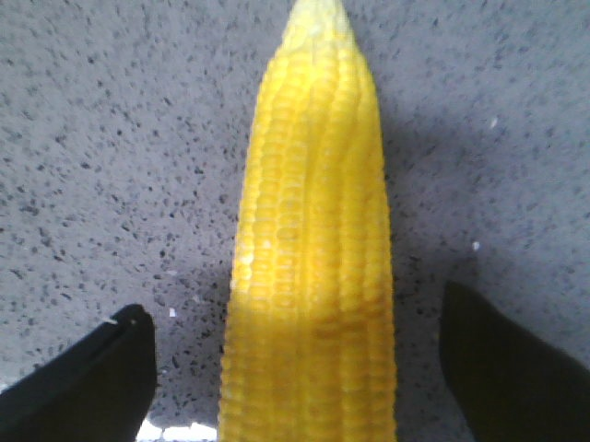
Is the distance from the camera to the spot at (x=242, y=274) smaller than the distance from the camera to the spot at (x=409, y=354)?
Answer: Yes
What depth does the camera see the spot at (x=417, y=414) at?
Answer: 0.159 meters
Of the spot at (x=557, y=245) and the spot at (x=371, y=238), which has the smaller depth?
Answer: The spot at (x=371, y=238)
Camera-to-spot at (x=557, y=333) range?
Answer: 0.168 meters
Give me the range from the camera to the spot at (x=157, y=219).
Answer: 0.164 meters
